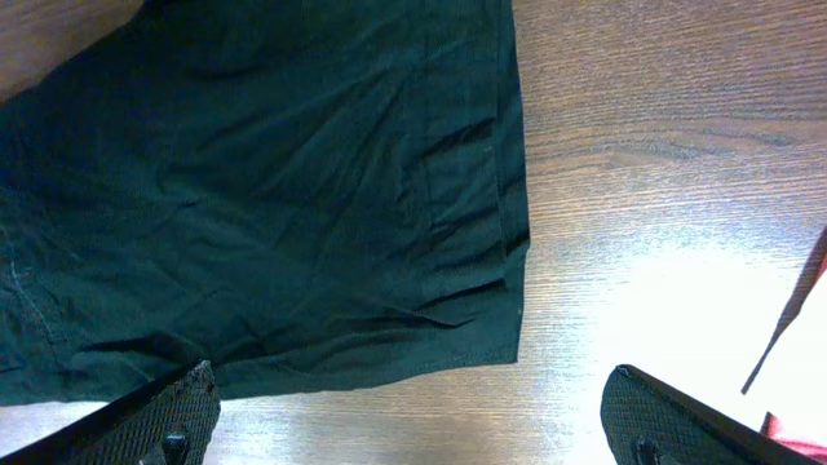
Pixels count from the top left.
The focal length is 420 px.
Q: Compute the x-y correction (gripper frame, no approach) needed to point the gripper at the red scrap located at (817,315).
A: Right by 0.249 m and down by 0.082 m.
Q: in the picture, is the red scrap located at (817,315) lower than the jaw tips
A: No.
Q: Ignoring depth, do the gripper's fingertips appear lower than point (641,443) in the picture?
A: No.
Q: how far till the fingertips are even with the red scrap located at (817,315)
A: About 0.140 m.
